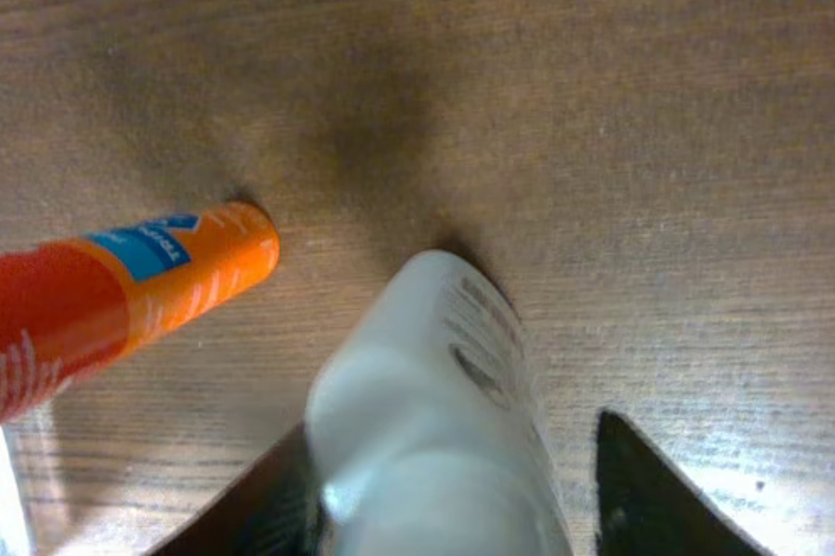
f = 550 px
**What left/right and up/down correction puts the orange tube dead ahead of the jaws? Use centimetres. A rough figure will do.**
left: 7 cm; up: 3 cm

